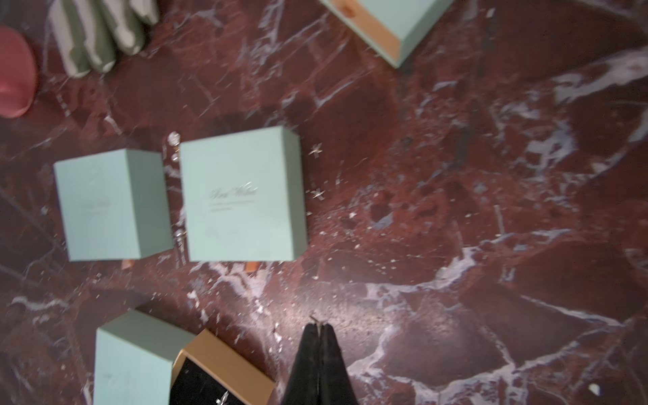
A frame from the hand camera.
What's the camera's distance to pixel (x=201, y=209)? around 18.2cm
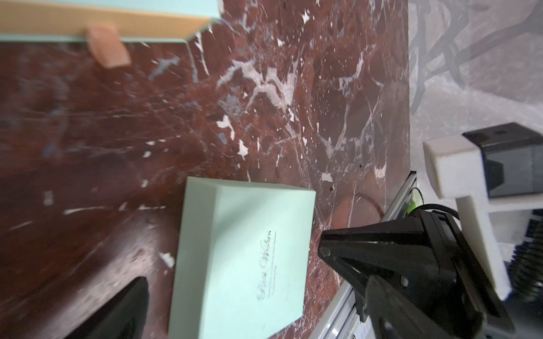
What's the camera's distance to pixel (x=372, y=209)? around 39.1cm
